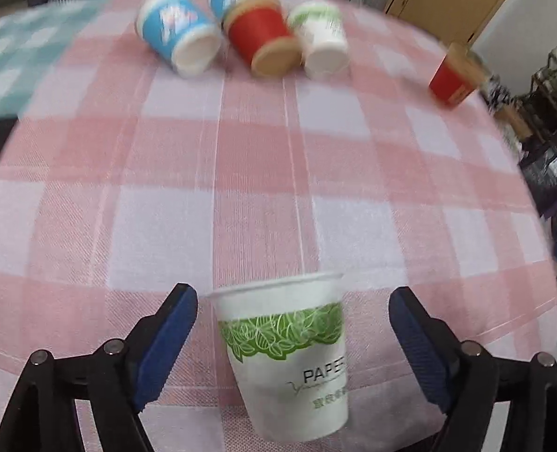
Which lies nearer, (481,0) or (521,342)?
(521,342)

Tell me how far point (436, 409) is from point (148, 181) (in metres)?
0.302

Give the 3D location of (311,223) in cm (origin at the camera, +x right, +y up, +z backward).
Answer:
(2.6, 0.2, -22.7)

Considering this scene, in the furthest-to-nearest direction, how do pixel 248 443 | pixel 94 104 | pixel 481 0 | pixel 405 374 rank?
pixel 481 0 → pixel 94 104 → pixel 405 374 → pixel 248 443

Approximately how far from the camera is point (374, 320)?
205 mm

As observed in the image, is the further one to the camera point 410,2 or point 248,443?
point 410,2

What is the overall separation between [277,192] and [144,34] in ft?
0.740

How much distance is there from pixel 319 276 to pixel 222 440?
0.129 m

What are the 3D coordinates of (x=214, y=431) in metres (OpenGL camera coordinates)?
(-0.042, -0.132, -0.147)

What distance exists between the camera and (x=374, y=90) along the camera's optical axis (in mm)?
331

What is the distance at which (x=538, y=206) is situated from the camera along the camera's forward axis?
1058 millimetres

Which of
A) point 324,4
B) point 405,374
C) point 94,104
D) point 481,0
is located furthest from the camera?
point 481,0

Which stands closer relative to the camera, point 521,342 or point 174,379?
point 174,379

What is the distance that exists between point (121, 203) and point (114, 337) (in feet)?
0.321

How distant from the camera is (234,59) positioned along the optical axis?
0.290m

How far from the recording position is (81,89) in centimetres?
22.5

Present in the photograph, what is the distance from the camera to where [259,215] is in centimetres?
21.9

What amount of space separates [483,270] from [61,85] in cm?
50.6

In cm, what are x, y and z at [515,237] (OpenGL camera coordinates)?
(31.8, -2.1, -29.3)

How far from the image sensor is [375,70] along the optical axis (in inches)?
14.02

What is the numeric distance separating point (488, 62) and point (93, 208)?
2.914 metres

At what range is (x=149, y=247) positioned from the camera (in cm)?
18.7

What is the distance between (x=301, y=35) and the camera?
27.9 cm
